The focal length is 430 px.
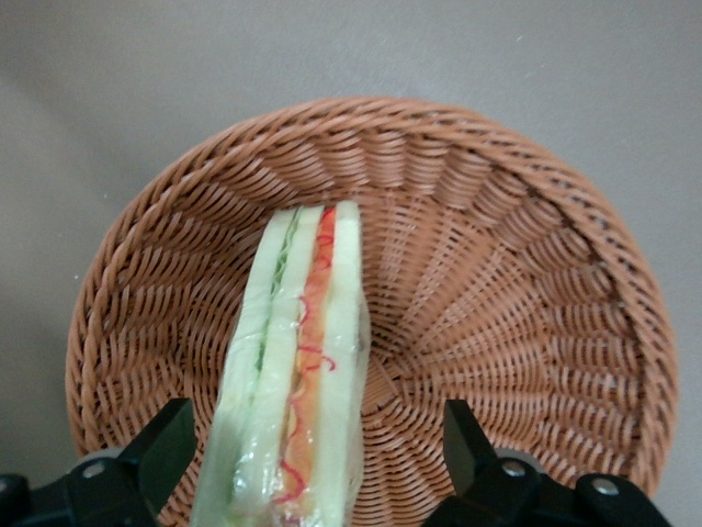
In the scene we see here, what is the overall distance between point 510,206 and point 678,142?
0.113 m

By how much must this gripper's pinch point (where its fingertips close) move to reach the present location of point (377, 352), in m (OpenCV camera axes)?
(0.026, -0.005, 0.078)

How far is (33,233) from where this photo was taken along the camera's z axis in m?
0.250

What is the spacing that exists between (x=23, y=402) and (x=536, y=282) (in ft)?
1.055

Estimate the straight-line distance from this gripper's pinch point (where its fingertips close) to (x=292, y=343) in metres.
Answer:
0.027

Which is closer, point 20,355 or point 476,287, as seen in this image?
point 476,287

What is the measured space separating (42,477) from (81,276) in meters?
0.140

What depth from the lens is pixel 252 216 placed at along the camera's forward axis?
0.231 meters

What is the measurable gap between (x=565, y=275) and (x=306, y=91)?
167 mm

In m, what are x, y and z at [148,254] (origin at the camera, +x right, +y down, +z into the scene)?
(-0.100, -0.007, 0.207)

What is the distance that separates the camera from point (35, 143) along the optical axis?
241mm

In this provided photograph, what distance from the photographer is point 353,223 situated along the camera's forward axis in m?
0.203

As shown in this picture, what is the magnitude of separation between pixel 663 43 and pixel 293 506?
28.2 cm

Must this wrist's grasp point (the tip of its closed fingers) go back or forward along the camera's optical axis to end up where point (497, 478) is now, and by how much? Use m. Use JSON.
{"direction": "back", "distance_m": 0.063}

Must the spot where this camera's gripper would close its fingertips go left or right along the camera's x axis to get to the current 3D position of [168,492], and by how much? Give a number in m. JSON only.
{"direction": "left", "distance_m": 0.044}

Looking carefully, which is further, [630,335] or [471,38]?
[471,38]

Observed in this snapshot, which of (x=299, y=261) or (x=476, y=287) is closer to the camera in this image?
(x=299, y=261)

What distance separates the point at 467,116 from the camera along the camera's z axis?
0.590 ft

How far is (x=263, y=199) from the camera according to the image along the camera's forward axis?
22.0 centimetres

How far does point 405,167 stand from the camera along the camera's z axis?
0.209 meters

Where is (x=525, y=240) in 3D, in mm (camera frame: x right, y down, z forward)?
(88, -14, 217)

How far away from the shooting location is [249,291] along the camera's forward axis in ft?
0.619

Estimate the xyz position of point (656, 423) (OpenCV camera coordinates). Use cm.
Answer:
(14.4, 7.3, 20.1)

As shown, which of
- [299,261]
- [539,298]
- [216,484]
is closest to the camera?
[216,484]

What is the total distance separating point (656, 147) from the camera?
0.234 meters

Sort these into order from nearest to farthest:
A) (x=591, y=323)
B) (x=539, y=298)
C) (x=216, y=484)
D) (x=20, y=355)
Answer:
(x=216, y=484) < (x=591, y=323) < (x=539, y=298) < (x=20, y=355)

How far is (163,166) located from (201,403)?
0.140 m
